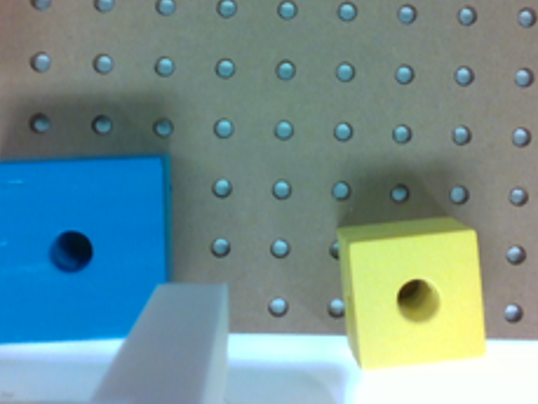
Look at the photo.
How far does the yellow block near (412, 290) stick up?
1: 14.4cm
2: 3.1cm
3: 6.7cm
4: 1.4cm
2: 3.1cm

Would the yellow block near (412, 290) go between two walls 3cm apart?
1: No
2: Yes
1: No

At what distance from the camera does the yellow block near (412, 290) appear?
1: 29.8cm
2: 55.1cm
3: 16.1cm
1: 29.8cm

